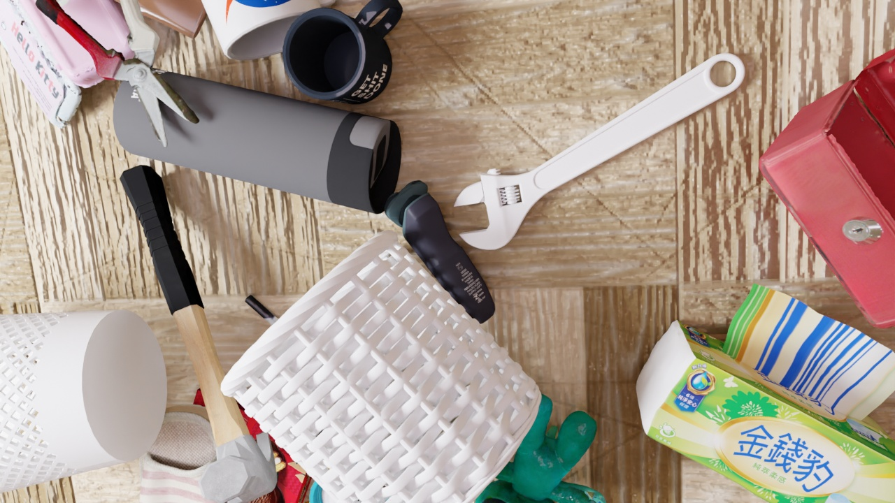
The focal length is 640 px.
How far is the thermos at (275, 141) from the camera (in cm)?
57.5
